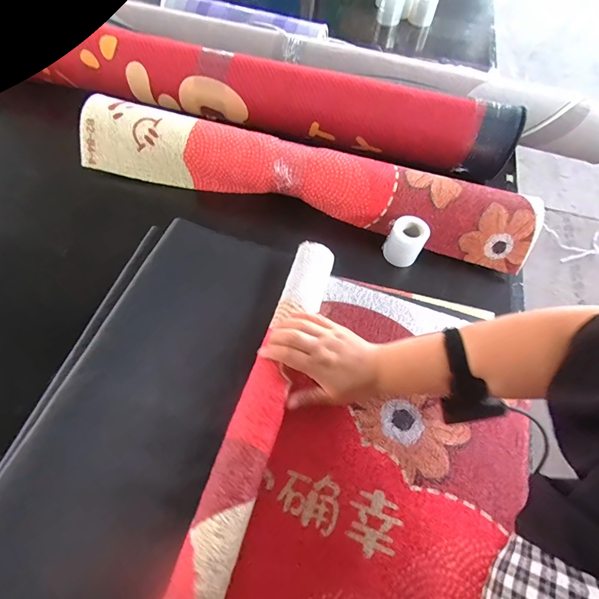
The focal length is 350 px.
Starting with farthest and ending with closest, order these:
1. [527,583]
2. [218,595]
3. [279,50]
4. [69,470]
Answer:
[279,50], [69,470], [218,595], [527,583]

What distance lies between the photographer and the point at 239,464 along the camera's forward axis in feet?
1.206

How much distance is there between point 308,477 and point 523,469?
0.264 metres

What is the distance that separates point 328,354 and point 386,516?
0.628 ft

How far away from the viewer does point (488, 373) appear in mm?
362

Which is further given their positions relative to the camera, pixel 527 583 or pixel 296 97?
pixel 296 97

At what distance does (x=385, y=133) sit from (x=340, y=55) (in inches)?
7.99

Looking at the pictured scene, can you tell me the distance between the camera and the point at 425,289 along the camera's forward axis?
60.5 centimetres

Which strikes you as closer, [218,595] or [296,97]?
[218,595]

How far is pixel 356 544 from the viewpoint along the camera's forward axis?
0.376 metres

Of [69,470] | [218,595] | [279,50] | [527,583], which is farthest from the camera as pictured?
[279,50]

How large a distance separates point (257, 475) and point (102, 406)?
0.199 m

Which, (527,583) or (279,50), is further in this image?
(279,50)

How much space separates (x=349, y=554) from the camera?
0.371 m

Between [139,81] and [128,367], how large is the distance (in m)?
0.591

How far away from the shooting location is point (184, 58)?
0.659 metres

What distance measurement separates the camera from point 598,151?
69.2 centimetres

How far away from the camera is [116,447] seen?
1.285 feet

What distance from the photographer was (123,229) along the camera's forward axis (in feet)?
2.264

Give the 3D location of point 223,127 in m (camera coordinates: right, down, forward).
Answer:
(-0.130, -0.295, 0.594)

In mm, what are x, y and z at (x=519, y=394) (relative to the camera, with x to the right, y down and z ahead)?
(223, 96, 350)

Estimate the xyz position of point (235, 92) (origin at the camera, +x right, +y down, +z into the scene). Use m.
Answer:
(-0.123, -0.395, 0.661)

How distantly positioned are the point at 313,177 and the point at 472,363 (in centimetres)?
37.8
